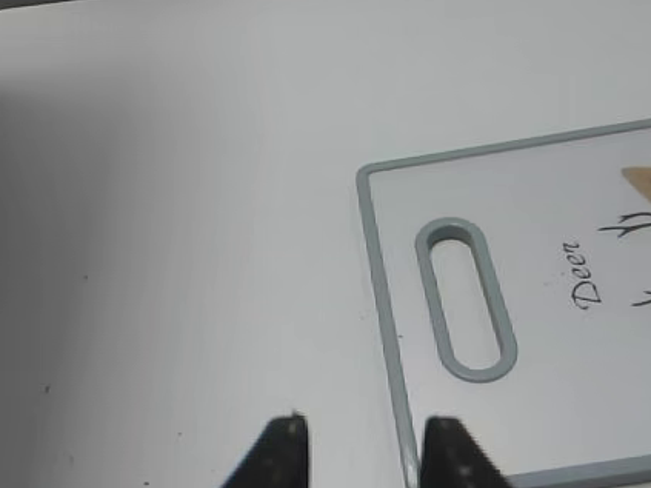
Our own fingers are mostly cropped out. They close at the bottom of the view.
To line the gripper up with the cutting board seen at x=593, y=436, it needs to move 4.3 in right.
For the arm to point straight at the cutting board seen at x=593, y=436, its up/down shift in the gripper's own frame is 4.8 in down.
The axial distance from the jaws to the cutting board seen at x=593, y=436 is 8.1 in.
